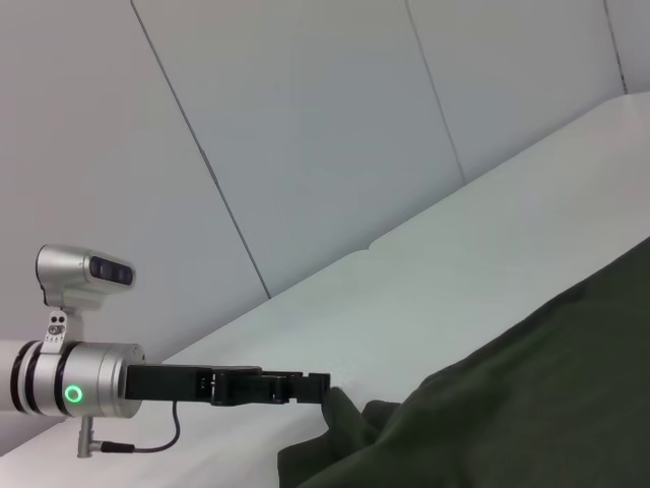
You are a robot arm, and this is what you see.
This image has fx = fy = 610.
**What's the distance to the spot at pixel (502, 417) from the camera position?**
Around 43.6 cm.

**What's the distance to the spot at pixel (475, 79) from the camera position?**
Around 101.2 cm.

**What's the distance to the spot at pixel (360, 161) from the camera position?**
Around 93.9 cm.

